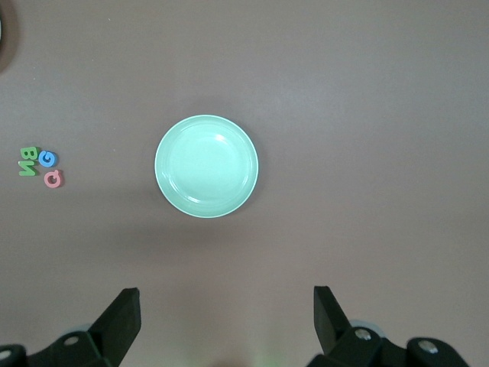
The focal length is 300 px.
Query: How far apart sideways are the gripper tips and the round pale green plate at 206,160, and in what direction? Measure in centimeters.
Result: Left: 6.3 cm.
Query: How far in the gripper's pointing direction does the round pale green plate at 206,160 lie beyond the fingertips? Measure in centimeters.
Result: 43.2 cm.
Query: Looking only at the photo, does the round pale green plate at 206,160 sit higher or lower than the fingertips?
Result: Higher.
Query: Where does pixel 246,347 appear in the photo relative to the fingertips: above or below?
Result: Below.
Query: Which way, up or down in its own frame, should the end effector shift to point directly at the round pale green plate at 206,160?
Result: Up.
